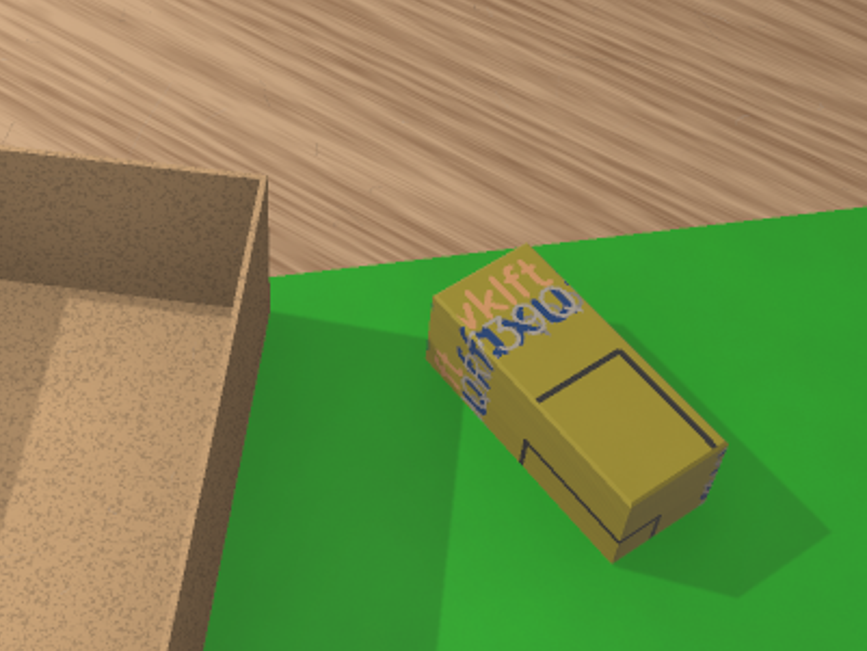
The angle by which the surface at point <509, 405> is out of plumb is 0°.
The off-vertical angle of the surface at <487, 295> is 90°.
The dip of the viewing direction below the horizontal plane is 53°.
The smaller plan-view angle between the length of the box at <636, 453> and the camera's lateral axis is 52°.
